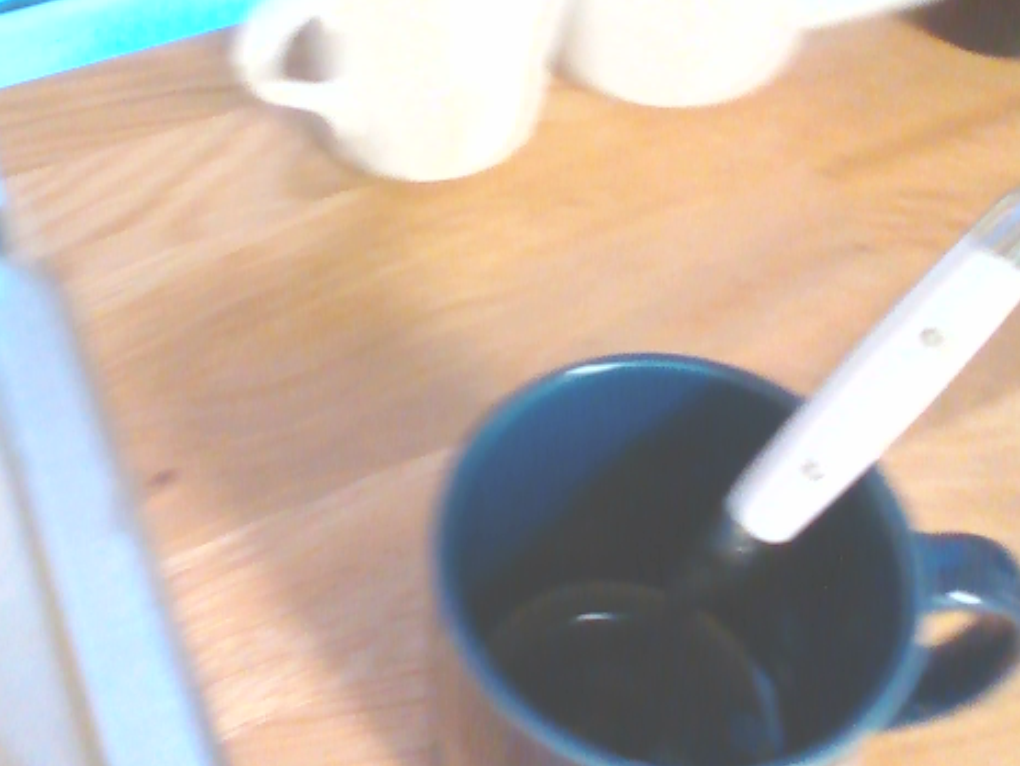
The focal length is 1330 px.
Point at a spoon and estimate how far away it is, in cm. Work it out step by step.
Pixel: (898, 385)
Opposite edges: (836, 368), (902, 431)
Size in the image = √((902 - 836)² + (431 - 368)²) = 91 px
Physical size ≈ 1.5 cm
Depth = focal length · physical size / size in the image = 1330 · 1.5 / 91 = 21.9 cm
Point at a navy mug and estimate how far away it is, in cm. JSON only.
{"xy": [665, 604], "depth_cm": 29.2}
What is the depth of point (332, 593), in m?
0.33
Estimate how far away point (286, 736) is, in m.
0.30
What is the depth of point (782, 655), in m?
0.27
